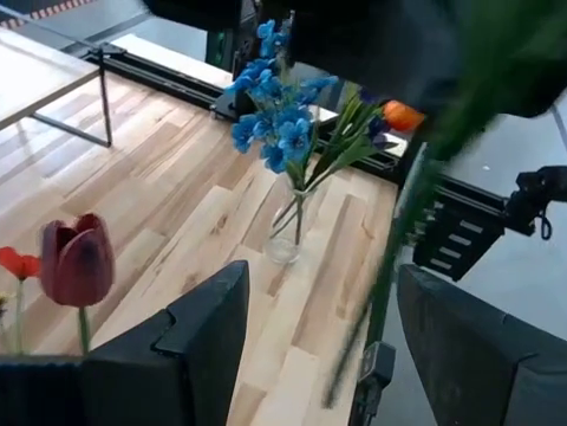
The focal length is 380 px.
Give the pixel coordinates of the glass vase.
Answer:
[282,237]

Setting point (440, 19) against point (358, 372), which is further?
point (358, 372)

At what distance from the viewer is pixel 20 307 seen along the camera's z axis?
45.9 cm

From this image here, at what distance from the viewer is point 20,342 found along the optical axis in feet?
1.409

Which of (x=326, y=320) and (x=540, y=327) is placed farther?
(x=540, y=327)

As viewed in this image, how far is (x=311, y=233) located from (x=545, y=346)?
581 millimetres

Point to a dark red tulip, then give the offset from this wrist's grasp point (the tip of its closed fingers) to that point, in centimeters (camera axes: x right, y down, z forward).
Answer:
(79, 260), offset (-11.1, 0.3, 7.6)

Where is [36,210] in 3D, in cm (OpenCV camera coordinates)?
(-35.8, -0.4, 56.0)

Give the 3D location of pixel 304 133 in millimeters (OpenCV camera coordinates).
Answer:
(19, -71, 341)

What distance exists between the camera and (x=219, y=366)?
7.9 cm

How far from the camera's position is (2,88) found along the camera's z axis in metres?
0.502

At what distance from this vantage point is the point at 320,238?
0.638 m

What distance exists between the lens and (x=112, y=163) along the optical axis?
2.163 ft

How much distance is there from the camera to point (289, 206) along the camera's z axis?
537 millimetres

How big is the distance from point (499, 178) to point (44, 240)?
110.31 inches

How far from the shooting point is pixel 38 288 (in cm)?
48.0

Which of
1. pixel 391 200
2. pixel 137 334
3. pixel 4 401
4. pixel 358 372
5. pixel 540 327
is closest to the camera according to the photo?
pixel 4 401

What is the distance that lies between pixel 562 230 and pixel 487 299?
98.8cm

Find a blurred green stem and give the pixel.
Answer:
[404, 225]

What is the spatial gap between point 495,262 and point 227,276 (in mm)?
2193
